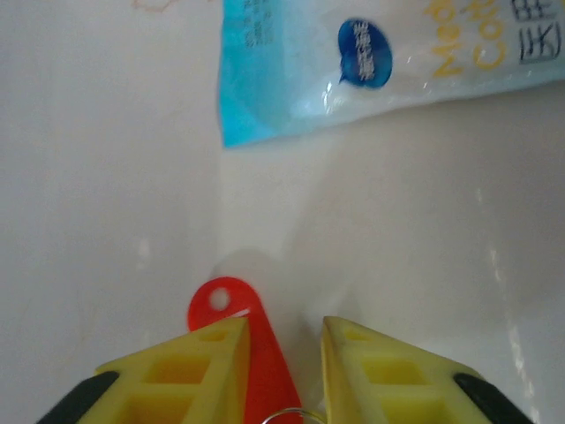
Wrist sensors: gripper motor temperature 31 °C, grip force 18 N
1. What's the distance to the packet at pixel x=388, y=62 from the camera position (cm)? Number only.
9.9
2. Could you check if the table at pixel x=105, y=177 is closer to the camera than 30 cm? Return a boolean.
true
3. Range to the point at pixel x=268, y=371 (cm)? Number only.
9.2
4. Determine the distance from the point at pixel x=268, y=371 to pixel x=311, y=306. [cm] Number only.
2.0
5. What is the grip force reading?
18 N
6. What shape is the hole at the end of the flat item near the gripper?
Round
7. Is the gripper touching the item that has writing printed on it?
No, that item is lying well away from the fingers.
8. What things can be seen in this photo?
A blue and white packet, a flat red item with a hole in its end, and two yellow gripper fingers over a white surface.
